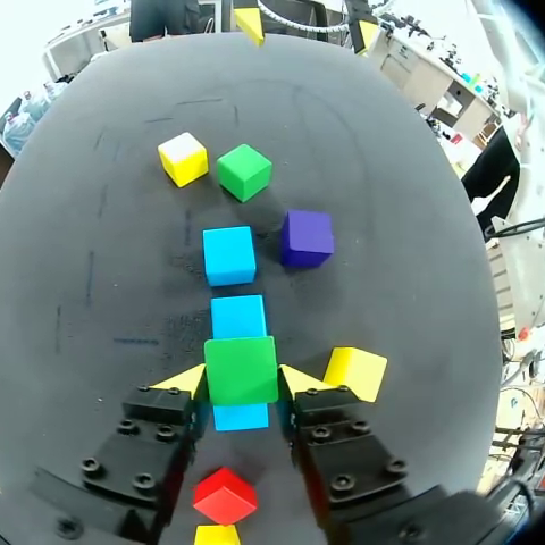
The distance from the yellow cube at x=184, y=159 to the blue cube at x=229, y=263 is 3.7 inches.
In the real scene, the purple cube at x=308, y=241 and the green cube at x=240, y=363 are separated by 3.6 inches, point to point.
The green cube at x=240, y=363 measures 1.2 inches across.
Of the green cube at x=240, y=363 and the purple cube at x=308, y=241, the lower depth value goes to the green cube.
